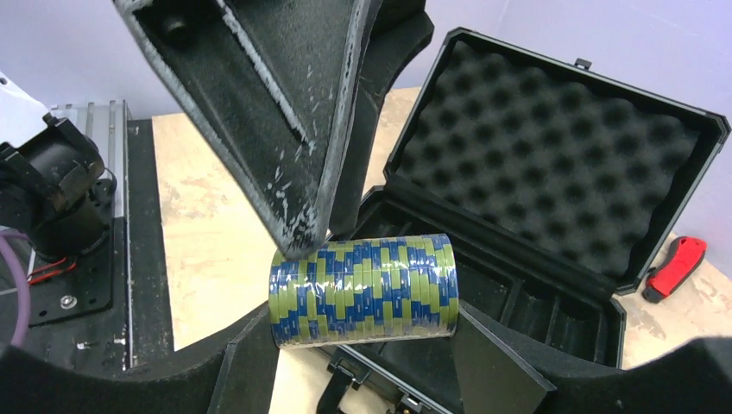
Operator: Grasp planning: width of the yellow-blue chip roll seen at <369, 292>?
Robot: Roughly 3.6 centimeters
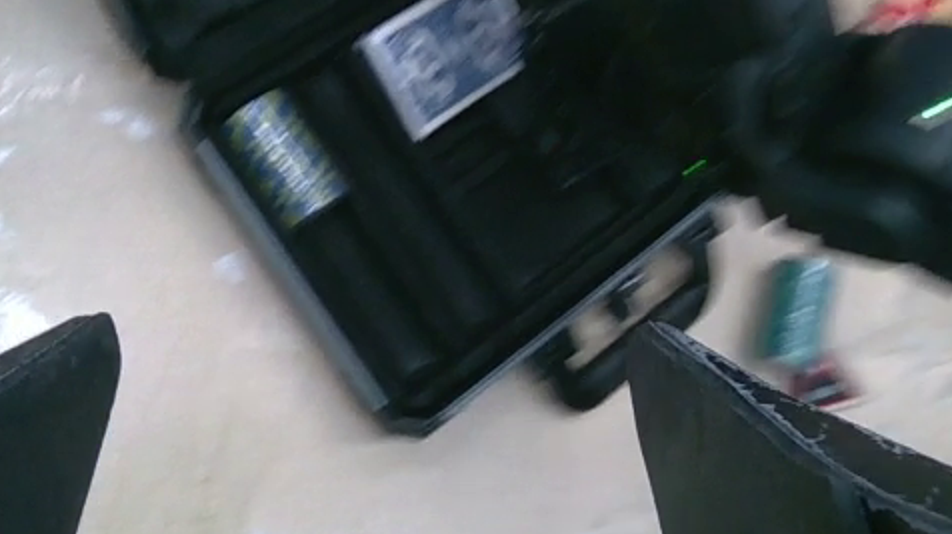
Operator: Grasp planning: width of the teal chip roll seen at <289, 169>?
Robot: Roughly 4.3 centimeters
